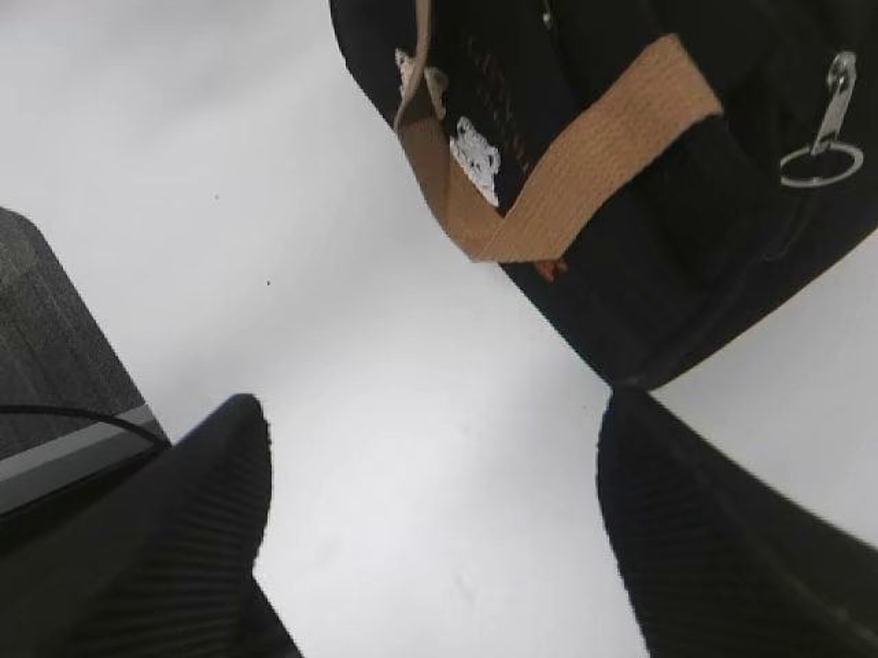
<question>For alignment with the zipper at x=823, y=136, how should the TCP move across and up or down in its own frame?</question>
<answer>116 mm to the right / 36 mm up</answer>
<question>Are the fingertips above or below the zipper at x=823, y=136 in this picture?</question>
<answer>below</answer>
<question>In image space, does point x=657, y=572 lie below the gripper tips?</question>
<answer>yes</answer>
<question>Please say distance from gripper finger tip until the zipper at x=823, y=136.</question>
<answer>156 mm</answer>
